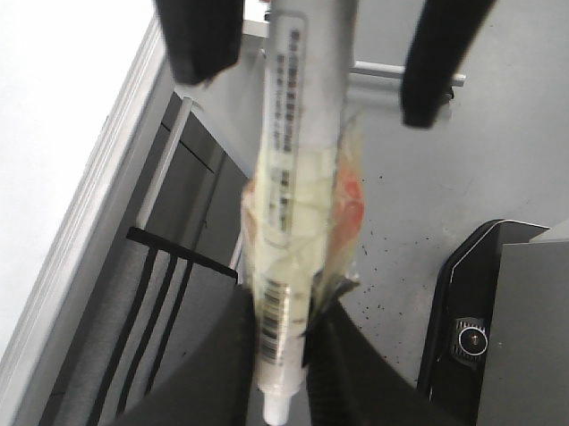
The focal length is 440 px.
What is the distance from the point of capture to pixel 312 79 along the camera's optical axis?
0.235ft

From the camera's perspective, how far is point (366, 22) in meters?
1.261

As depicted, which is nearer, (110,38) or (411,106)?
(411,106)

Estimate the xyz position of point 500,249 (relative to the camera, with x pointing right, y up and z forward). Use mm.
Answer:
(409, -69, 844)

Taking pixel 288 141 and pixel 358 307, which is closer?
pixel 288 141

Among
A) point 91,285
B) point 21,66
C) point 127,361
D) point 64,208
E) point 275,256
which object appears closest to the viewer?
point 275,256

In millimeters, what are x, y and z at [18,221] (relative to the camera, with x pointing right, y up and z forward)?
(-155, -5, 260)

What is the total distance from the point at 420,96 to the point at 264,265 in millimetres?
46

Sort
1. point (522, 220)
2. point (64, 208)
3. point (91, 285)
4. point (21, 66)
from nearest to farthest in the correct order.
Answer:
point (21, 66) < point (64, 208) < point (91, 285) < point (522, 220)

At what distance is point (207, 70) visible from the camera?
0.252 ft

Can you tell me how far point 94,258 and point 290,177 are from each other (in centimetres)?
26.4

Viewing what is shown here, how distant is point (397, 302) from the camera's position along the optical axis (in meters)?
1.018

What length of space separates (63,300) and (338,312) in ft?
0.763

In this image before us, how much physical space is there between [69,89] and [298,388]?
245 millimetres

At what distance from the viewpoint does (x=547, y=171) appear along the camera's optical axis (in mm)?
1038

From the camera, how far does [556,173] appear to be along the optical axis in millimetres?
1033

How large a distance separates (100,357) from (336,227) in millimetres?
354

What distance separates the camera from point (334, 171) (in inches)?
3.25

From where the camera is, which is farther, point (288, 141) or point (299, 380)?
point (299, 380)

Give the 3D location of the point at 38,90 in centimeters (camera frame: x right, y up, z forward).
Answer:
(-14.6, 7.3, 26.3)

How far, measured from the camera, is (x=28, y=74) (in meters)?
0.258

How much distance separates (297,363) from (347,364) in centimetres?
2.8

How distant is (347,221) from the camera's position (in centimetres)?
9.8
